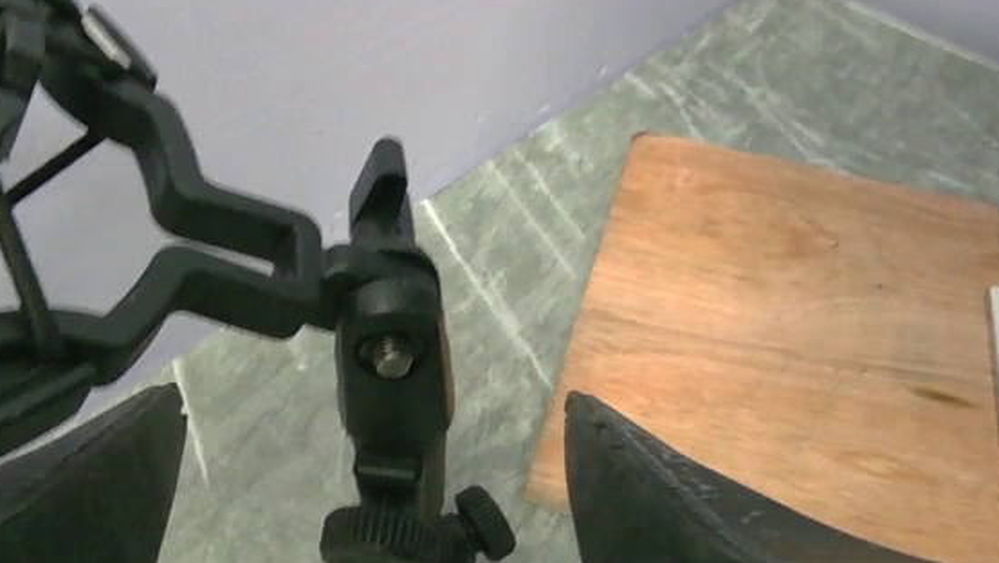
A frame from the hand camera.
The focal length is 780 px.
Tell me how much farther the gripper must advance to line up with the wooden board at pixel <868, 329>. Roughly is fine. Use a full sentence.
Only counting the approach direction, the wooden board at pixel <868, 329> is forward of the fingertip plane by 0.13 meters.
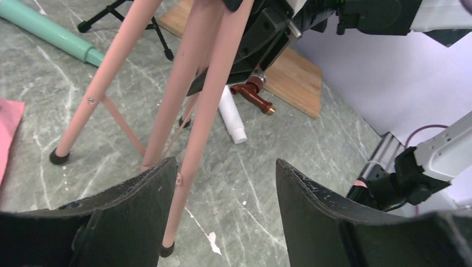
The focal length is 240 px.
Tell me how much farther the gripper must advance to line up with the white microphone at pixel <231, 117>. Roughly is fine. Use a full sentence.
Only counting the approach direction, the white microphone at pixel <231, 117> is forward of the fingertip plane by 0.23 meters.
